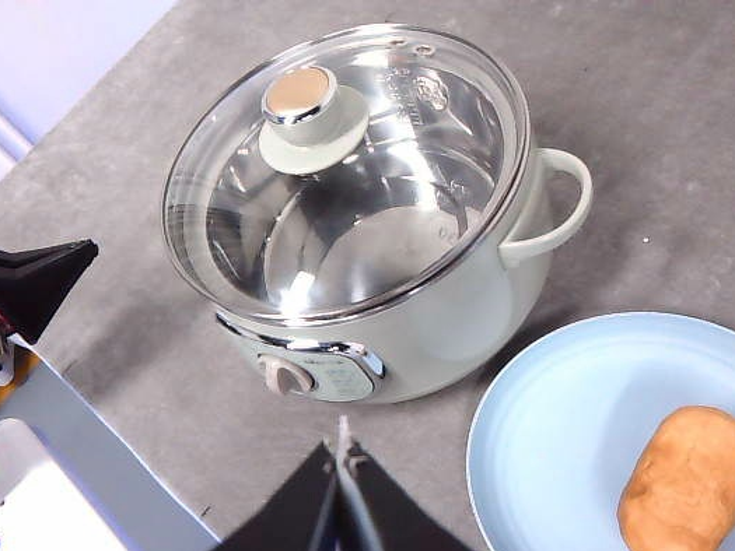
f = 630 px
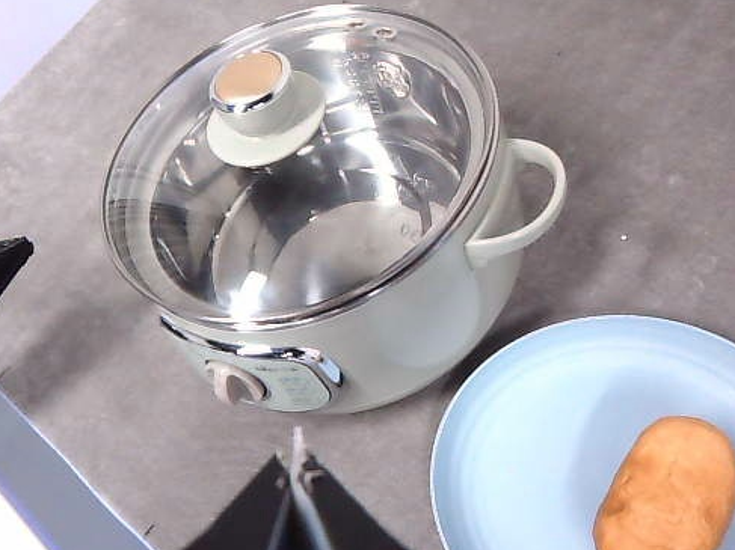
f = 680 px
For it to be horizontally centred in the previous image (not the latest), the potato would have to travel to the left.
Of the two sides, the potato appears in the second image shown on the right.
